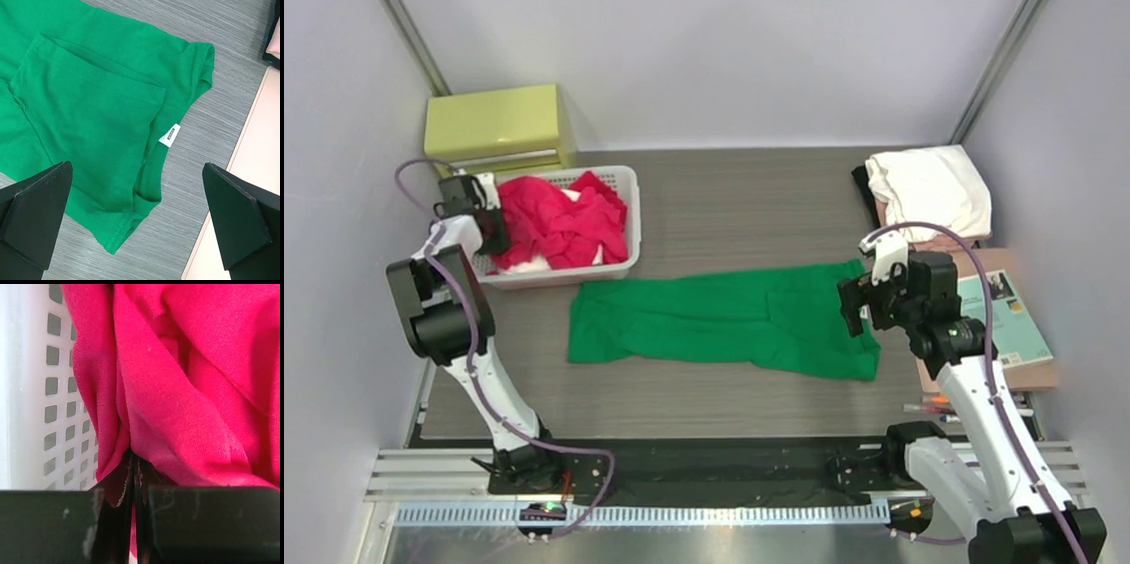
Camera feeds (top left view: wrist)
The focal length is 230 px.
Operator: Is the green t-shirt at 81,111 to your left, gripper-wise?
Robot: Yes.
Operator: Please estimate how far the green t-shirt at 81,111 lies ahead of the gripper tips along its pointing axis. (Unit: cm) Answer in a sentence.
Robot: The fingertips would draw even with the green t-shirt at 81,111 after a forward move of 11.6 centimeters.
